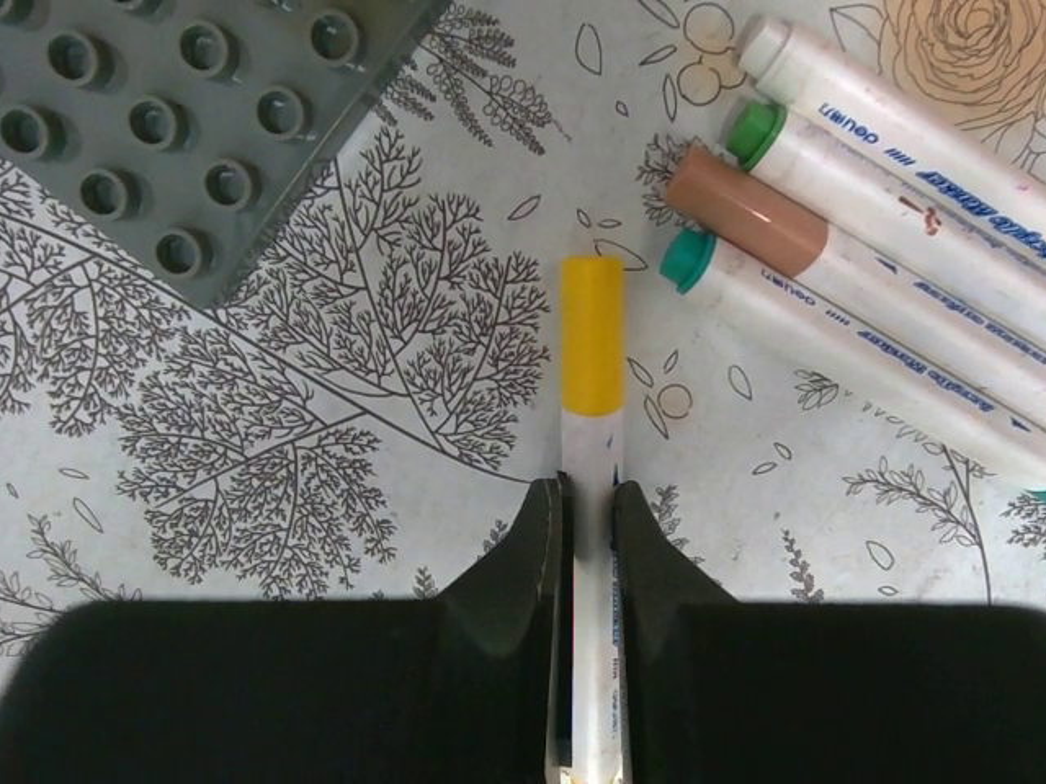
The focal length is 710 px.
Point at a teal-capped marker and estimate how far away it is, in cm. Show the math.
Pixel: (752, 298)
Opposite edges: (909, 422), (939, 369)
Apparent span = sqrt((939 - 909)**2 + (422 - 369)**2) = 61 px
True span ~ 1.2 cm
Distance = focal length * true span / apparent span = 710 * 1.2 / 61 = 14.0 cm
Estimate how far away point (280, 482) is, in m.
0.151
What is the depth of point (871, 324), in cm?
13.8
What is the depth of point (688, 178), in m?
0.129
